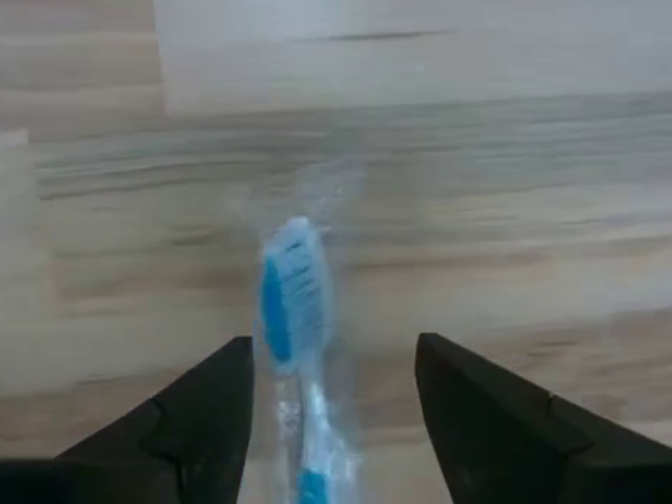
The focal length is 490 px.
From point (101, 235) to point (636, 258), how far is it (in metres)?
0.130

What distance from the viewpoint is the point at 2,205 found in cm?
10.0

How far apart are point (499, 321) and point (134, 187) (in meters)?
0.094

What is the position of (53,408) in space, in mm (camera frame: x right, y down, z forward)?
(-70, 39, 113)

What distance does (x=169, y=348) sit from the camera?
0.375ft

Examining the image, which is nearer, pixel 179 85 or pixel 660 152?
pixel 179 85

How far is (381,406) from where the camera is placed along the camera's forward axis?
0.419 feet

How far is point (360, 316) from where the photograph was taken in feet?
0.394

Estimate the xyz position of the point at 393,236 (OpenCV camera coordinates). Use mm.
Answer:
(13, -4, 116)

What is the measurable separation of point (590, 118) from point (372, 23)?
2.18 inches

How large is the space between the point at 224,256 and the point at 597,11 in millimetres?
99

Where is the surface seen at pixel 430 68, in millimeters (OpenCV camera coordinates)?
(20, -40, 108)

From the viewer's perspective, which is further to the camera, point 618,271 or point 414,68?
point 618,271

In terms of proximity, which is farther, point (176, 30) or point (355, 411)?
point (355, 411)

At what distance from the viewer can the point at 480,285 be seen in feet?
0.405

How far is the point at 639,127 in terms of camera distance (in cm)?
11.9

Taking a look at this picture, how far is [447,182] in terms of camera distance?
0.115 meters

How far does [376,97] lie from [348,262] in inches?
1.49

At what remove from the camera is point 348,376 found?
0.406 feet

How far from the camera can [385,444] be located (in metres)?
0.131
